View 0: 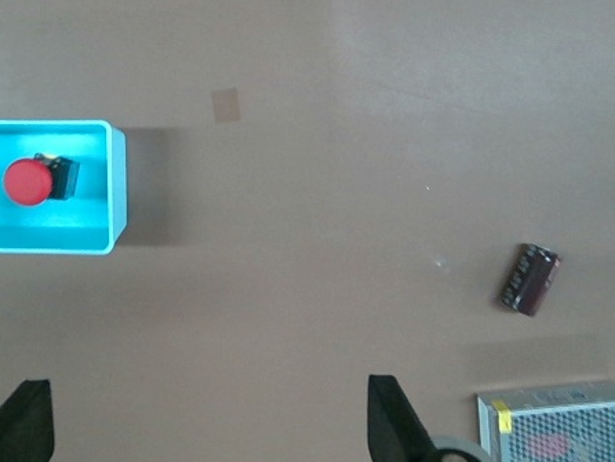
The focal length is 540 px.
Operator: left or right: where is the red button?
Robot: left
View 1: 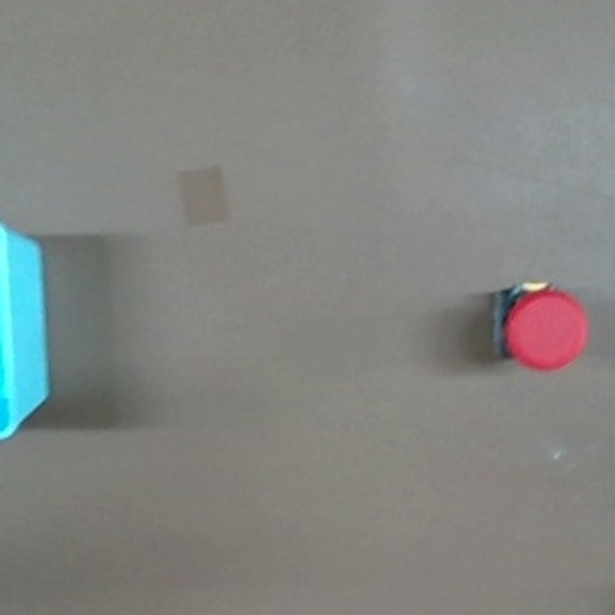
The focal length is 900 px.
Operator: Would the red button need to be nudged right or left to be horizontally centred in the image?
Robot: left
